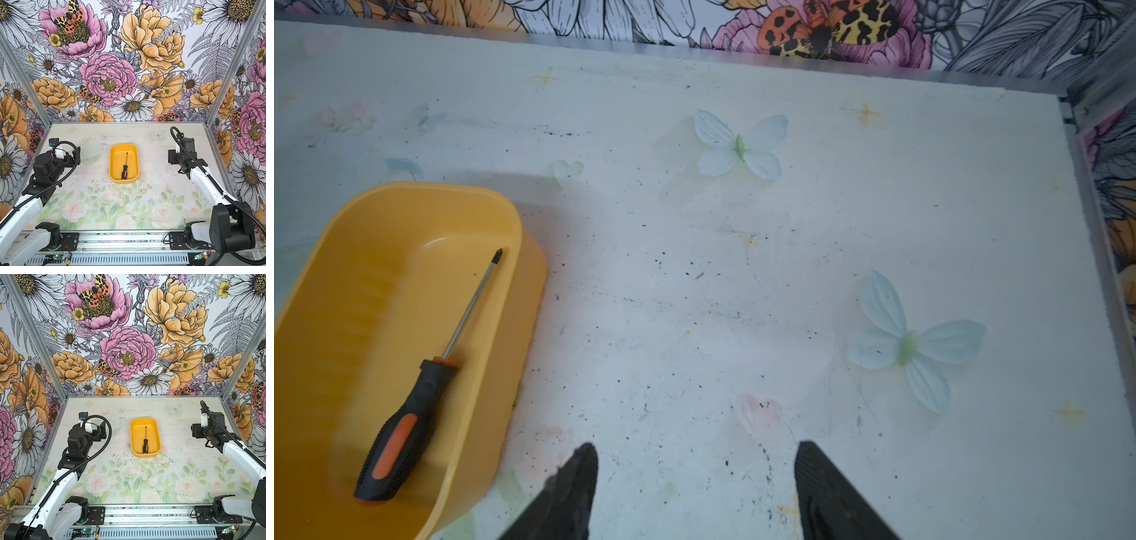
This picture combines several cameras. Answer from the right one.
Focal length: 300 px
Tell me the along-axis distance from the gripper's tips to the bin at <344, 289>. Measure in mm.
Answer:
About 156 millimetres.
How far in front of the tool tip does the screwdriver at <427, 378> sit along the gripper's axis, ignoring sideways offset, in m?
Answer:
Close to 0.122 metres.
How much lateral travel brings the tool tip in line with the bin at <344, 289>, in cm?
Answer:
28.3 centimetres left or so.
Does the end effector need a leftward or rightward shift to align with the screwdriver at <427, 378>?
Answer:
I'd say left.
